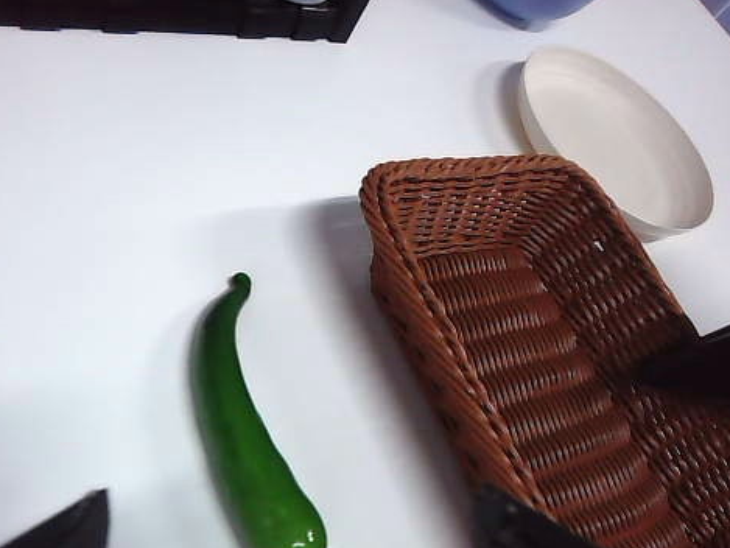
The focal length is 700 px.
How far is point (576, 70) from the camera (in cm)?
65.4
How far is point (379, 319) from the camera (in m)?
0.42
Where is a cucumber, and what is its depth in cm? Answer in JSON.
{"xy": [248, 438], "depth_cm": 30.7}
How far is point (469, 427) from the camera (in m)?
0.33
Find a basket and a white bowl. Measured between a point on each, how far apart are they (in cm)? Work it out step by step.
Basket: pixel (562, 385), depth ≈ 42.9 cm
White bowl: pixel (617, 134), depth ≈ 64.1 cm
Gap across the image ≈ 25.6 cm
Depth gap = 64.1 - 42.9 = 21.2 cm
Straight-line distance = sqrt(gap across the image^2 + depth gap^2) = sqrt(25.6^2 + 21.2^2) = 33.2 cm
